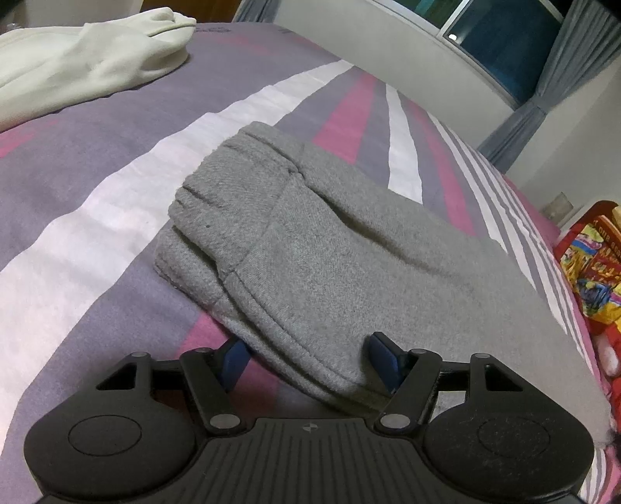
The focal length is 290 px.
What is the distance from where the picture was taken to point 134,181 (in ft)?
0.543

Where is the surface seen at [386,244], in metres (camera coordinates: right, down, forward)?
(0.054, -0.018, 0.204)

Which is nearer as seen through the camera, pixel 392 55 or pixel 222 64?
pixel 222 64

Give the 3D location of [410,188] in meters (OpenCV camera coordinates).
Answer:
(0.135, -0.109, 0.369)

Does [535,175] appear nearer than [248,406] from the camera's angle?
No

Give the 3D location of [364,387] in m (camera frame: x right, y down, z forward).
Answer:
(0.027, 0.059, 0.135)

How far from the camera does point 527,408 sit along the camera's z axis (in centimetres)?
5.4

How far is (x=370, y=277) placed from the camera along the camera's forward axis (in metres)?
0.177

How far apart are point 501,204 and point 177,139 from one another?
0.781m

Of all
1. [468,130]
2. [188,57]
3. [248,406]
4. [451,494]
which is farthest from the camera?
[468,130]

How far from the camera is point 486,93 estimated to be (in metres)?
1.466

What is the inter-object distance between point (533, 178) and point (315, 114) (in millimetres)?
2268

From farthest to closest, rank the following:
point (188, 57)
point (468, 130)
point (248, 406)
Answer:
point (468, 130) → point (188, 57) → point (248, 406)

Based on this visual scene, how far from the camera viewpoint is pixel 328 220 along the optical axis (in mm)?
177

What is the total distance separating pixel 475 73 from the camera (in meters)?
1.401

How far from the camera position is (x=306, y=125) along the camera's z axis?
0.342 m

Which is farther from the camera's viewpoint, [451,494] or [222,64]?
[222,64]

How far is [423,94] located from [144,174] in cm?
199.6

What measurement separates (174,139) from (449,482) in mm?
268

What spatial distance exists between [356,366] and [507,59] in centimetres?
229.2

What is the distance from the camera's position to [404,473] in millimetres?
44

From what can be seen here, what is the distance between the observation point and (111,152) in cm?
16.9

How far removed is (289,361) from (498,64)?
7.439 feet
